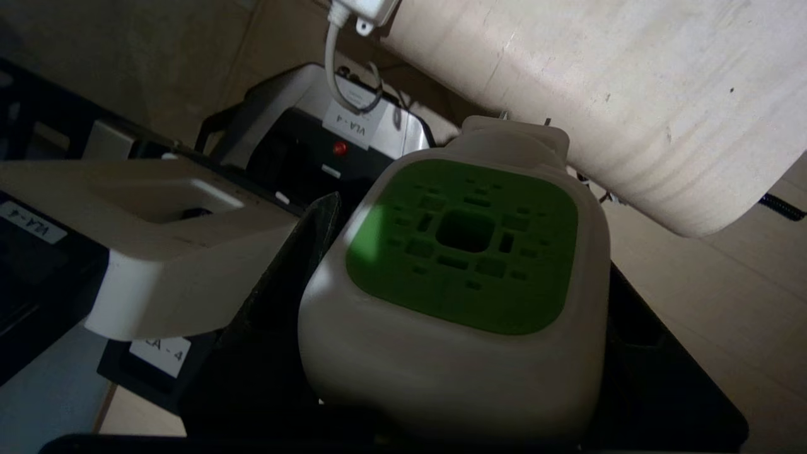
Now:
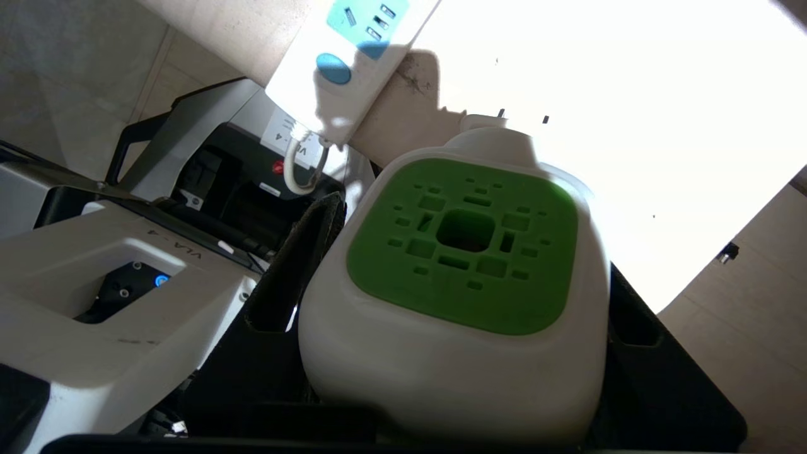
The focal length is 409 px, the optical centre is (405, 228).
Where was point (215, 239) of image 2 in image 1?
[273, 191]
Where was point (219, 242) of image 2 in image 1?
[277, 193]
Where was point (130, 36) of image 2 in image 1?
[213, 44]
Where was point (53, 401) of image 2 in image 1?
[112, 267]
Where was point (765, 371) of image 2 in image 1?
out of view
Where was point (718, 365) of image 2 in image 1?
out of view
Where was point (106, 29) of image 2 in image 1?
[195, 40]
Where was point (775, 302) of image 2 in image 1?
out of view
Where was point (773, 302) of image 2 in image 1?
out of view
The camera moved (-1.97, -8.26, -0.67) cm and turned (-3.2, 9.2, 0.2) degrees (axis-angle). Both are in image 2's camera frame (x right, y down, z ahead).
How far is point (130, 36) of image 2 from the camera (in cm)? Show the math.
Match in image 1: (213, 44)
Lens distortion: small
With the camera's turn undone = (213, 44) rotated by (3.2, -9.2, -0.2) degrees = (117, -3)
Parallax in y = -3 − 36 = -39 px
Pixels from centre = -3 − 228 = -231 px
Depth = (focal length × move down − pixels from centre × move ahead) / parallax = (409 × (-8.26) − (-231) × (-0.67)) / (-39) = (-3378.34 − 154.77) / (-39) = -3533.11 / (-39) = 90.6 cm
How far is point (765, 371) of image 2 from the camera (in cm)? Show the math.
Match in image 1: out of view, so can't triangulate
Depth by eye ≈ 120.2 cm
